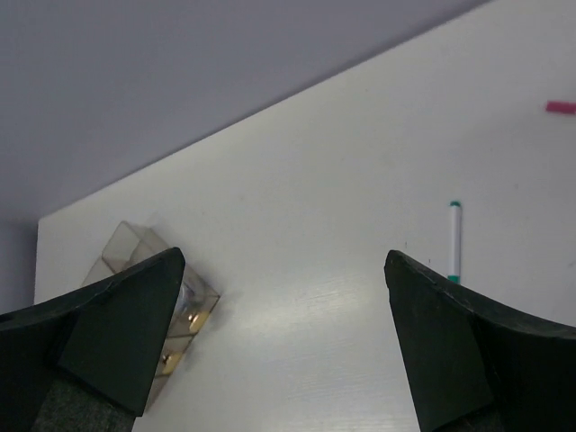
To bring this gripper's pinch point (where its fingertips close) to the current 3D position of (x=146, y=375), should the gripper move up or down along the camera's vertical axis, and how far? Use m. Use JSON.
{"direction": "down", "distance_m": 0.035}

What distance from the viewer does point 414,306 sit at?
0.11 meters

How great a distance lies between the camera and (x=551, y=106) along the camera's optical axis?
1.386ft

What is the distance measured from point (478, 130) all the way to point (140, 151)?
22.76 inches

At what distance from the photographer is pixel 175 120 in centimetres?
60.5

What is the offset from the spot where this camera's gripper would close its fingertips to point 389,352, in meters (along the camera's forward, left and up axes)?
(0.291, -0.123, -0.155)

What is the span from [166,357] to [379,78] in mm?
534

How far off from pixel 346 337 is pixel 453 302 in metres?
0.41

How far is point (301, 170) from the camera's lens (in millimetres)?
557

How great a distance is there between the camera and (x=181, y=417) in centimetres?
55.0

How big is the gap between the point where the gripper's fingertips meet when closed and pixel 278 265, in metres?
0.39

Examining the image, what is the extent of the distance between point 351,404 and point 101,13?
21.85 inches

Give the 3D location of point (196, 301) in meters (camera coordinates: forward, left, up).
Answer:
(0.526, 0.147, -0.129)

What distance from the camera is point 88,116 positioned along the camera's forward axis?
0.56m

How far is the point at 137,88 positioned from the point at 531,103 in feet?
1.76

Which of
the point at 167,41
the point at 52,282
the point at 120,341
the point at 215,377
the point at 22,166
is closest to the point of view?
the point at 120,341

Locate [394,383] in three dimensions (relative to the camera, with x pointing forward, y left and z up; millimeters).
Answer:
(430, -121, -208)

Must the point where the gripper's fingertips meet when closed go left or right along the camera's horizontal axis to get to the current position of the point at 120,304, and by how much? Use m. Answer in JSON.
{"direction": "left", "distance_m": 0.044}

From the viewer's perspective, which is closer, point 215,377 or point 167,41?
point 167,41

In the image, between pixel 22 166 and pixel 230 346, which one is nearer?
pixel 230 346

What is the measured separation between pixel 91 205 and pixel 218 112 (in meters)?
0.39

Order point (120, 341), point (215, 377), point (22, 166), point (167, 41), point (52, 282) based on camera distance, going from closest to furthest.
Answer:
point (120, 341) < point (167, 41) < point (215, 377) < point (22, 166) < point (52, 282)

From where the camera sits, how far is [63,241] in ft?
2.58

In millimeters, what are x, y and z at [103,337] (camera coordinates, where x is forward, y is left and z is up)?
(91, 49, -32)

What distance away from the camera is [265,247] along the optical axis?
1.815ft

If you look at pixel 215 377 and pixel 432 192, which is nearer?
pixel 432 192

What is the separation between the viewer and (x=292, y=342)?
0.50 m
